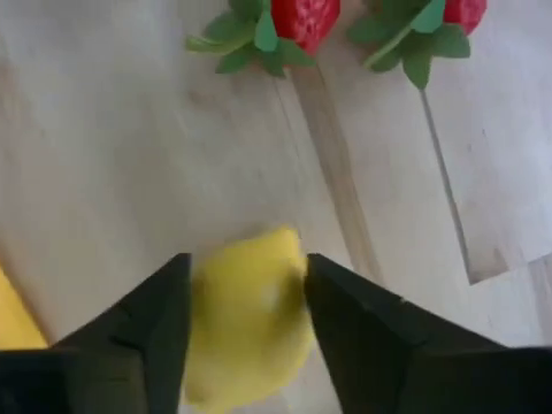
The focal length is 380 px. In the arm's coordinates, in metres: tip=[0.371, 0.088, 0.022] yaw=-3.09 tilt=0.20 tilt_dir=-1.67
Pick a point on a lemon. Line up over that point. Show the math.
Lemon: pixel (247, 313)
Spot straight below the gripper: (259, 270)
Offset right in the image ≈ -0.004 m
Offset up in the image ≈ -0.011 m
Image right, in the arm's axes = (cos(yaw), sin(yaw)) = (cos(-3.09), sin(-3.09)) = (-0.999, -0.052)
Image up, in the arm's axes = (-sin(yaw), cos(yaw)) = (0.052, -0.999)
Move = offset right × image right + offset up × image up = -0.004 × (-0.999, -0.052) + (-0.011) × (0.052, -0.999) = (0.003, 0.011) m
Target = tip + move = (0.371, 0.088) + (0.003, 0.011) = (0.374, 0.099) m
Distance to move = √(0.003² + 0.011²) = 0.011 m
Lined up to begin with (within 0.02 m)? 0.011 < 0.02, so yes
